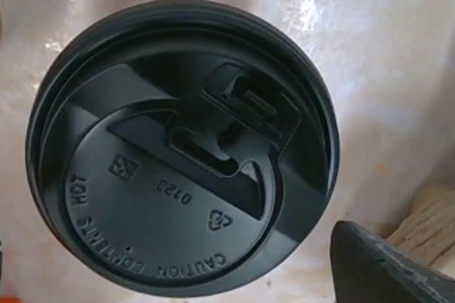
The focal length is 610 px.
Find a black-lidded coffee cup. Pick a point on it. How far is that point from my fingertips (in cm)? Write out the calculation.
Where the fingertips would meet: pixel (165, 231), depth ≈ 14.9 cm
Black-lidded coffee cup: pixel (183, 144), depth ≈ 15.7 cm
Forward = object depth − fingertip depth = 15.7 − 14.9 = 0.8 cm
Right of the fingertips ≈ 0.4 cm
Down from the fingertips ≈ -2.1 cm
Straight-line distance = √(forward² + right² + down²) = √(0.8² + 0.4² + (-2.1)²) = 2.3 cm
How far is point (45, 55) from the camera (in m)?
0.253
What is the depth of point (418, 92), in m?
0.263
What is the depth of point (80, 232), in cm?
17.0
